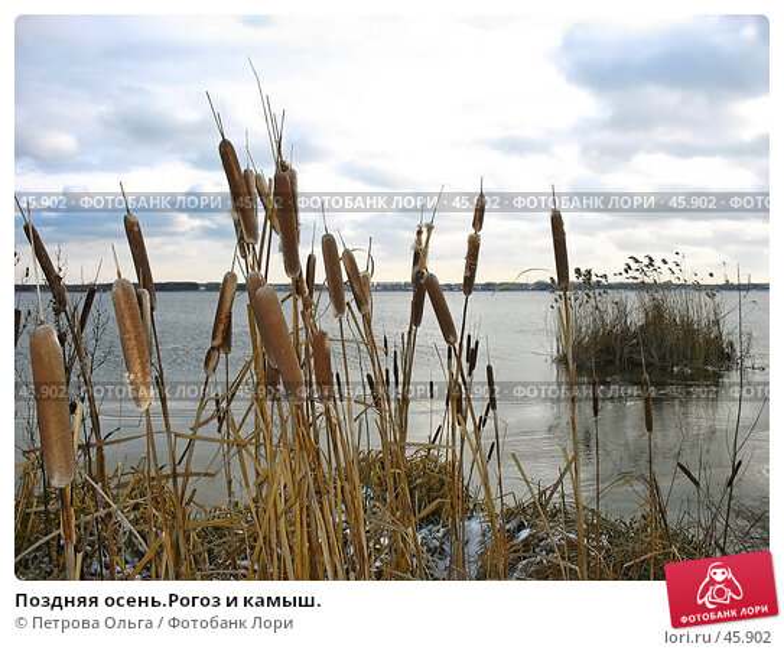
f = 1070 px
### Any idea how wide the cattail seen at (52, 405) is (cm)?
2.8

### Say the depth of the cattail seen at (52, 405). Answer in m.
0.983

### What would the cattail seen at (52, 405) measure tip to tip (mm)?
150

